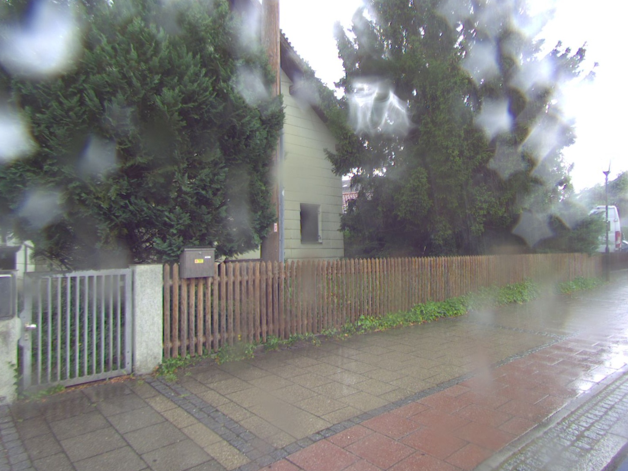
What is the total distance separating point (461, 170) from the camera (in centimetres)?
905

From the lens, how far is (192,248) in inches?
182

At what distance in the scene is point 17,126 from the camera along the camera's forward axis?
3.91 metres

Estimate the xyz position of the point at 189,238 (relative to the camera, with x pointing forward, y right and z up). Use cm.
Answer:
(535, -156, -3)

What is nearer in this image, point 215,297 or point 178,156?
point 178,156

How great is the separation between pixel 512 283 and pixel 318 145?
6.55 metres

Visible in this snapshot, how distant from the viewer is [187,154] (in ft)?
17.5

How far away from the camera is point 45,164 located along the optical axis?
13.1ft

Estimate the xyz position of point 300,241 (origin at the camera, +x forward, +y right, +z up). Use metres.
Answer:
(12.50, -0.40, -0.16)

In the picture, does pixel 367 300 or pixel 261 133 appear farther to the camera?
pixel 367 300

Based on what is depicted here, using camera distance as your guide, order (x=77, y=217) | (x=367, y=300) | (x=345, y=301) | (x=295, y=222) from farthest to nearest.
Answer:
1. (x=295, y=222)
2. (x=345, y=301)
3. (x=367, y=300)
4. (x=77, y=217)

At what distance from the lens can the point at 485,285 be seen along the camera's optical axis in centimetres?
918

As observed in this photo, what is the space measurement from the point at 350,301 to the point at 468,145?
14.7 ft

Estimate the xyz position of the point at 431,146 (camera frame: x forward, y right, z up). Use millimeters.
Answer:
(9361, 2525, 1847)

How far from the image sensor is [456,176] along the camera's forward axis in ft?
29.6

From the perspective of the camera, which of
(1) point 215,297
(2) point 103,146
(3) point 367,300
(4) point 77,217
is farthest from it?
(3) point 367,300

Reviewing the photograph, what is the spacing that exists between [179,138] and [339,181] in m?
9.59

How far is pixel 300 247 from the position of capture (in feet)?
41.0

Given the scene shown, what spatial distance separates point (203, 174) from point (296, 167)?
26.1 ft

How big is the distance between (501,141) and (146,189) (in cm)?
808

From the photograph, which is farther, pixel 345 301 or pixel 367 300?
pixel 345 301

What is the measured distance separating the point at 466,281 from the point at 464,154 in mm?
2570

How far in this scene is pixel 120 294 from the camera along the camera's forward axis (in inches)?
163
